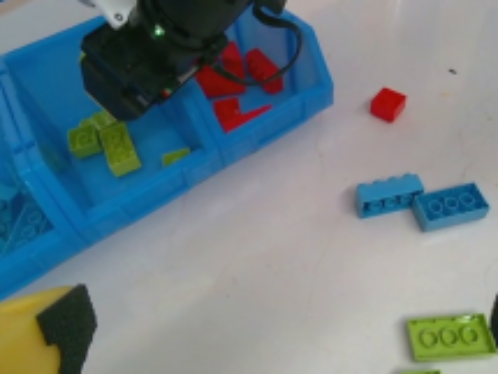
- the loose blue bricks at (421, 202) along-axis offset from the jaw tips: 10.6 inches
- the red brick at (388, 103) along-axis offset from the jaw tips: 15.4 inches
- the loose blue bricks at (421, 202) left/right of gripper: right
